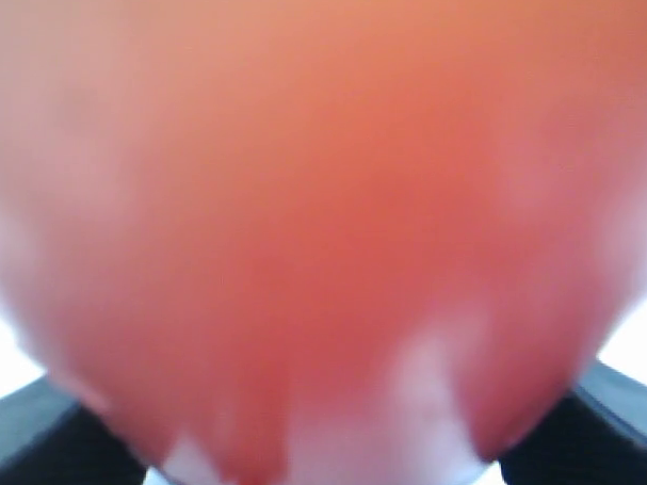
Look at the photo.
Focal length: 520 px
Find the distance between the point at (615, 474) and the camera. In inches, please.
I'd say 2.9 in.

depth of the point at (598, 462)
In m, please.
0.076 m, roughly.

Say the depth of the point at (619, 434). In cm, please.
It's 7.1 cm away.

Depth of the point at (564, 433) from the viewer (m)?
Its depth is about 0.083 m.

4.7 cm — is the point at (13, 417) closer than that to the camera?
Nope.

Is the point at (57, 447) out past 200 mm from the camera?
Nope.

